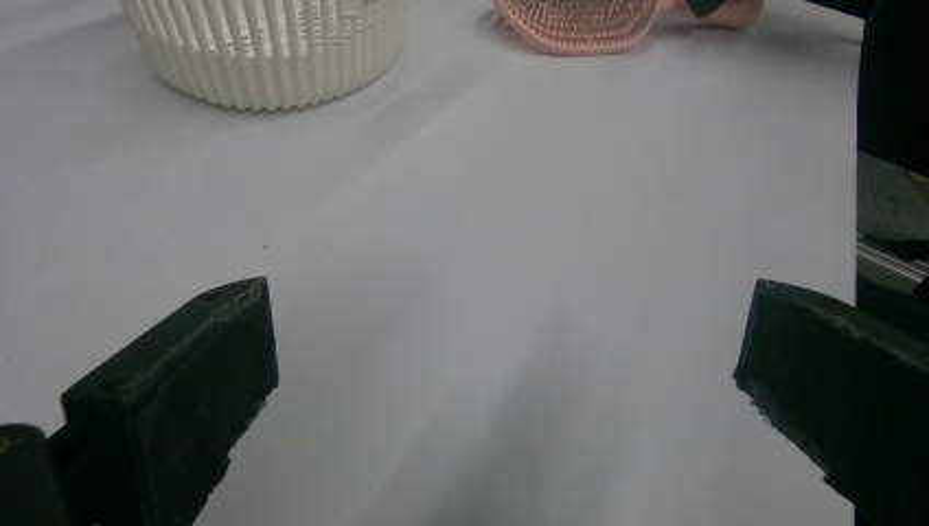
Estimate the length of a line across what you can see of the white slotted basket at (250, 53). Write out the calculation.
Real span ≈ 12.7 cm
Edges: (145, 54), (399, 54)
Span in the image = 399 - 145 = 254 px
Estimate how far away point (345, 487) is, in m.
0.140
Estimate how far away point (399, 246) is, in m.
0.201
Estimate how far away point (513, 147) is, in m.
0.254
